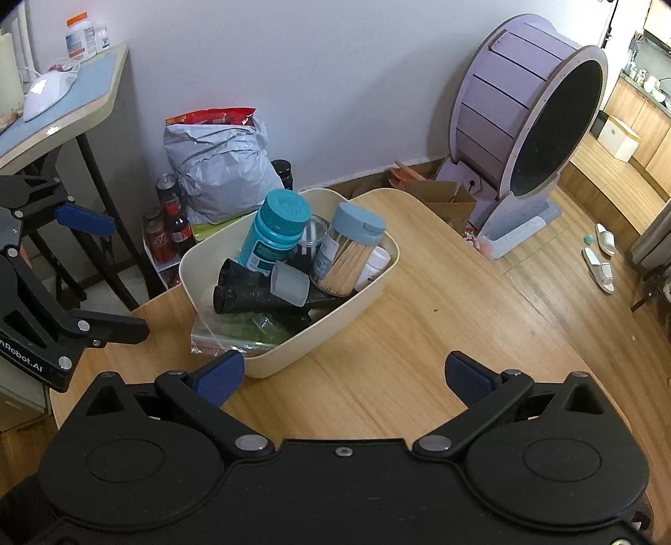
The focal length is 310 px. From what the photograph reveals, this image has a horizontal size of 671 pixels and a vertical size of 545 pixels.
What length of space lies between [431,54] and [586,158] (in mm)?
1630

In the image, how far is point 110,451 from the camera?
0.141 ft

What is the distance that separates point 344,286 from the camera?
0.30 metres

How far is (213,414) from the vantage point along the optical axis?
0.223ft

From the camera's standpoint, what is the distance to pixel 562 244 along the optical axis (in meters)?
1.25

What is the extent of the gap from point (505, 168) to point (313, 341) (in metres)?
0.92

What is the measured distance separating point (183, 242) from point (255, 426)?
0.63 metres

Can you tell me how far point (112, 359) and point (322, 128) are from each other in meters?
0.86

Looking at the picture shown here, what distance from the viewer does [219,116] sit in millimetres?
642

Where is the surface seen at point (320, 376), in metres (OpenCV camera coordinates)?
(-0.023, 0.095, 0.300)

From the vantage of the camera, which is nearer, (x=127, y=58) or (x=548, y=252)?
(x=127, y=58)

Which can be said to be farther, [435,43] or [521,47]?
[435,43]

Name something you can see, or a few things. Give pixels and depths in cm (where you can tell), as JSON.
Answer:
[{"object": "clear zip bag", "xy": [235, 333]}, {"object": "grey plastic bag", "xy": [222, 164], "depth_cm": 65.5}, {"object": "round-edged wooden desk", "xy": [419, 318], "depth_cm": 35.0}]

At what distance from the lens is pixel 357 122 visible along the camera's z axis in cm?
94.2

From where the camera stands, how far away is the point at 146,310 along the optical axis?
31.1cm

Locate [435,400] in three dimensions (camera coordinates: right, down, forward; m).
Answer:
(0.094, 0.124, 0.296)

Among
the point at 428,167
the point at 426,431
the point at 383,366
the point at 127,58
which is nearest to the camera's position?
the point at 426,431

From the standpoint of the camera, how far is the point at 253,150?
2.281 ft
